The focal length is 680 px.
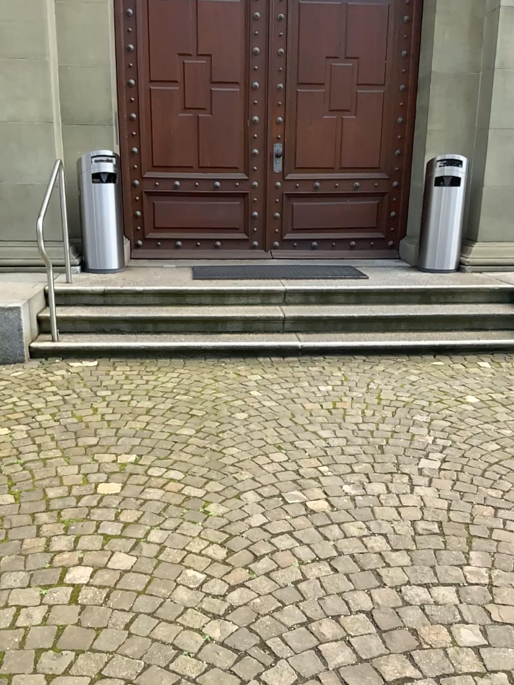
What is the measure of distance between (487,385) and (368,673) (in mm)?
2549

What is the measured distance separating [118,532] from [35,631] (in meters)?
0.57

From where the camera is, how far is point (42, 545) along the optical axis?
8.03ft

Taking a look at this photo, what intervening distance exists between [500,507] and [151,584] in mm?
1416

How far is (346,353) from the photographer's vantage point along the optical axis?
474 centimetres

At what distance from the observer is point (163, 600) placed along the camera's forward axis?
2160 mm

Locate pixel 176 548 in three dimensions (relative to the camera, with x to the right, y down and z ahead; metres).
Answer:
(-0.29, 0.75, 2.45)

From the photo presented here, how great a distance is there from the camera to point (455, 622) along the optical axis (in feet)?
6.84

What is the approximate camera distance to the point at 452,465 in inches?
122

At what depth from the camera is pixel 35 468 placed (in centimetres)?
303

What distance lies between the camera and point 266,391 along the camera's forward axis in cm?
406

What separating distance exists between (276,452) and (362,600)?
1140 millimetres

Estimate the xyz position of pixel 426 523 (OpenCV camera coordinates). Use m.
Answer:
(0.66, 0.70, 2.63)

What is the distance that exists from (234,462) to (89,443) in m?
0.74

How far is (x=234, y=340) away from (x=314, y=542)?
7.97 ft

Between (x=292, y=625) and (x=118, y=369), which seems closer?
(x=292, y=625)

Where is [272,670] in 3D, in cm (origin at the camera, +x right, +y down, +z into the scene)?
(4, 91, 188)

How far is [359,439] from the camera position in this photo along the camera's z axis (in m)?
3.39

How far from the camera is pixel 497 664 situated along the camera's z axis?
192cm
